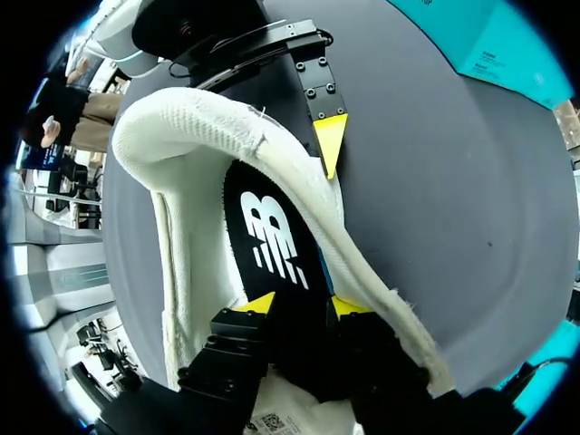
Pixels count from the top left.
How far away from the viewer does point x=364, y=172 sit? 0.128 meters.
How far away from the viewer does point x=184, y=216 sit? 0.076 meters.
How far away from the viewer does point x=337, y=152 sit? 0.101 meters.
How far away from the viewer does point x=272, y=65 sit? 0.146 meters.
